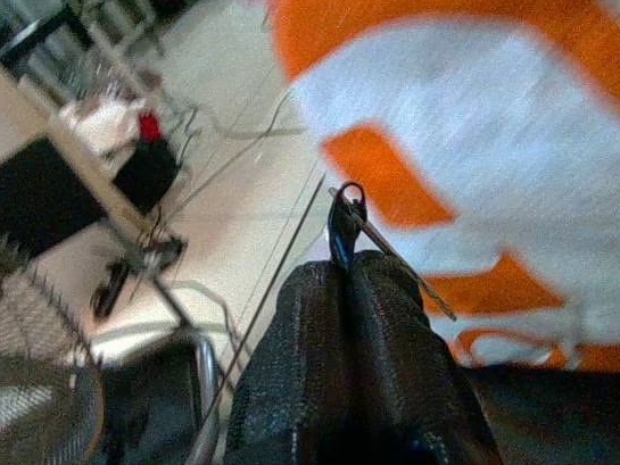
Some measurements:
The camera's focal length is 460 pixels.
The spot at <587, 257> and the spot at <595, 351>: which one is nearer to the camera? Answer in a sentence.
The spot at <587, 257> sits closer.
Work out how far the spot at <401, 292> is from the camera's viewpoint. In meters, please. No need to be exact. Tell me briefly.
Close to 0.08 m.
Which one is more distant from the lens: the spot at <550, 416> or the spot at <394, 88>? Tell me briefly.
The spot at <550, 416>, I'd say.
